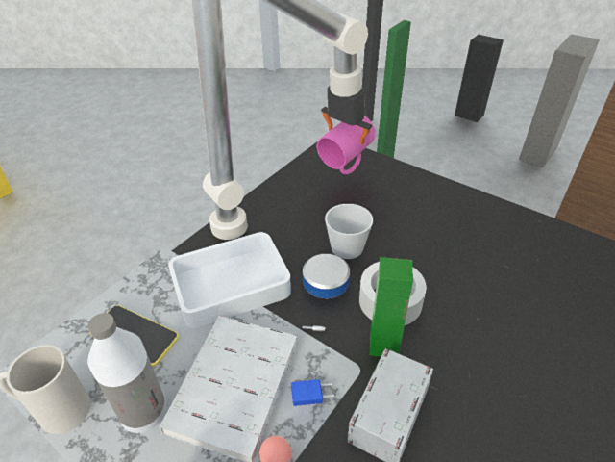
range the book at column 231, row 389 to the box at column 390, row 304:
0.266 metres.
the surface at column 439, row 155/the box at column 390, row 304 closer to camera:
The box at column 390, row 304.
the book at column 231, row 389 depth estimate:
0.720 metres.
depth to the ball at column 275, row 449:
0.635 metres.
the surface at column 397, row 450 observed depth:
0.631 metres.
